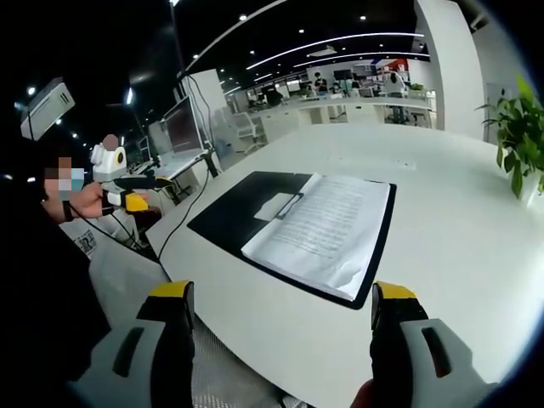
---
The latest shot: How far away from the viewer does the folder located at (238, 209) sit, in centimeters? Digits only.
46.6
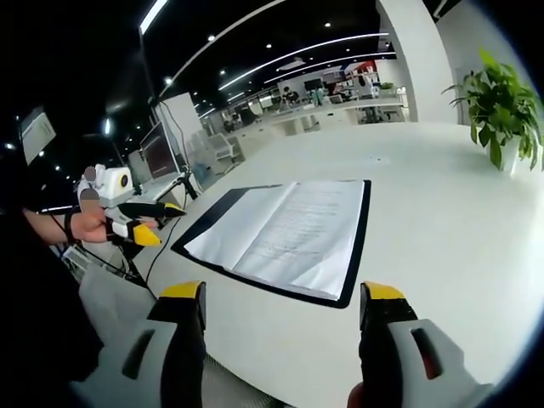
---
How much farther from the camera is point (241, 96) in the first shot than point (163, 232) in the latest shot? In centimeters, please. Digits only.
380.1
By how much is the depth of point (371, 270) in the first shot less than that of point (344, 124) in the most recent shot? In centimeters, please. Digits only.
188.6
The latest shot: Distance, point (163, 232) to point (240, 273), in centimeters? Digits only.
45.8
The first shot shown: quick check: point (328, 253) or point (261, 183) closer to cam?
point (328, 253)
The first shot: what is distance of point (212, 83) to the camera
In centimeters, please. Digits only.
372.9
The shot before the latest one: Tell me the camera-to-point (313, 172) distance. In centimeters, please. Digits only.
52.4
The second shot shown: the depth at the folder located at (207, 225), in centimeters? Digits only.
48.4
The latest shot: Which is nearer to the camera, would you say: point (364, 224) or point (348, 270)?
point (348, 270)
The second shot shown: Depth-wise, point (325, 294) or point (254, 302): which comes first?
point (325, 294)
